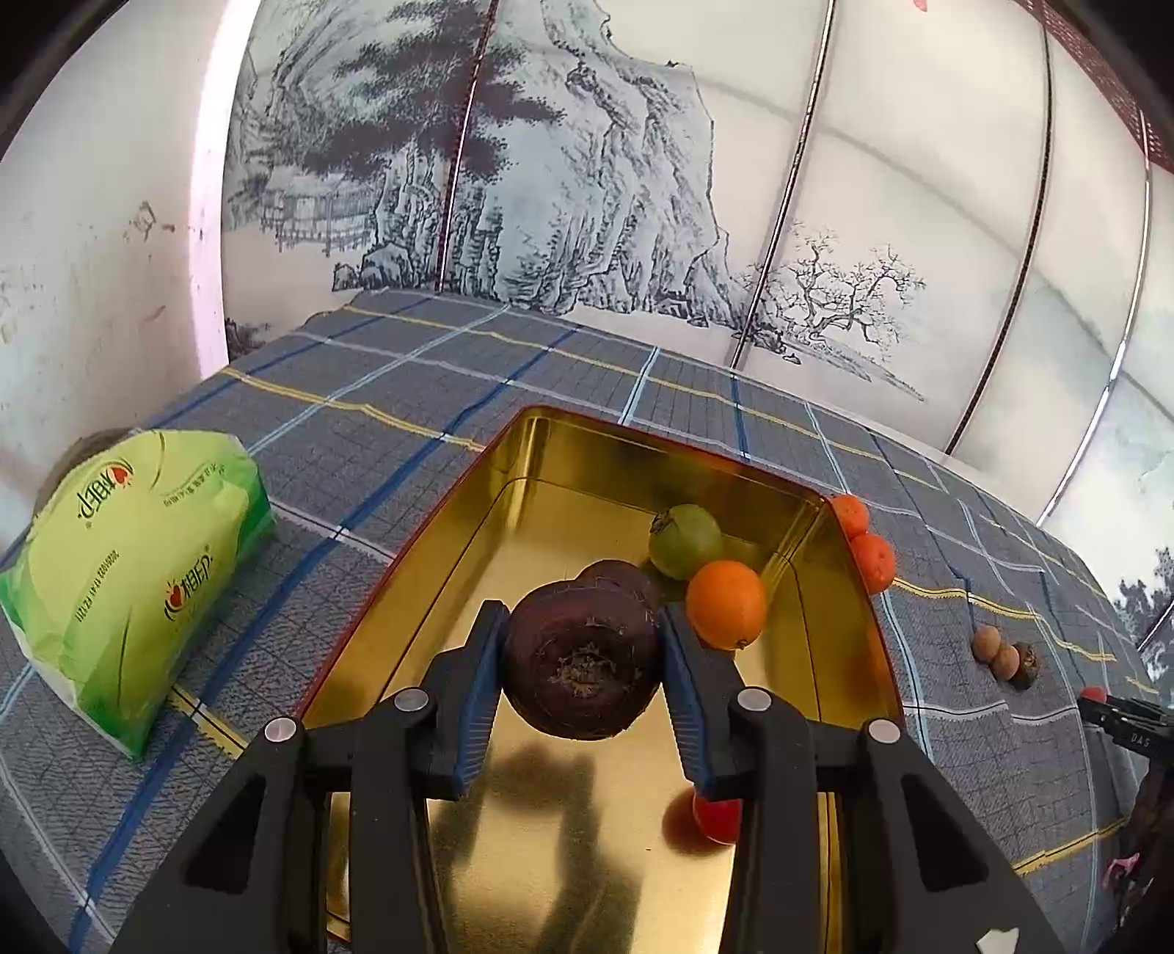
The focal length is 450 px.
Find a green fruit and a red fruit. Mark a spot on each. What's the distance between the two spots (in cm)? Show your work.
Green fruit: at (687, 538), depth ~ 20.1 cm
Red fruit: at (719, 820), depth ~ 10.5 cm
Gap in the image plane ~ 7.8 cm
Depth gap = 20.1 - 10.5 = 9.6 cm
Straight-line distance = sqrt(gap in the image plane**2 + depth gap**2) = sqrt(7.8**2 + 9.6**2) = 12.4 cm
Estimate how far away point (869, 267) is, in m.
0.55
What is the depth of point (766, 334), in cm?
65.1
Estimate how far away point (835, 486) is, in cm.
35.2
